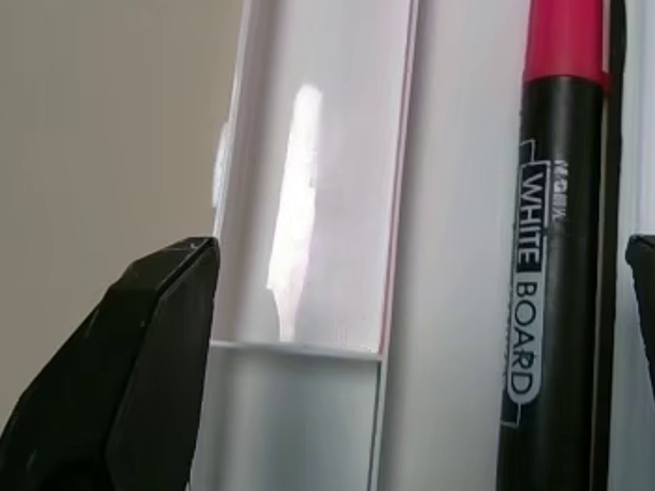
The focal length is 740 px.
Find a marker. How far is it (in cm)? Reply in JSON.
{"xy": [553, 241], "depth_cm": 15.0}
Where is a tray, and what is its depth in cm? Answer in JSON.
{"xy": [323, 150], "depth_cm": 16.4}
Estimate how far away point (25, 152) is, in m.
0.166
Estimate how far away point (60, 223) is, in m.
0.164
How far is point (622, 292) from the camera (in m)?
0.152
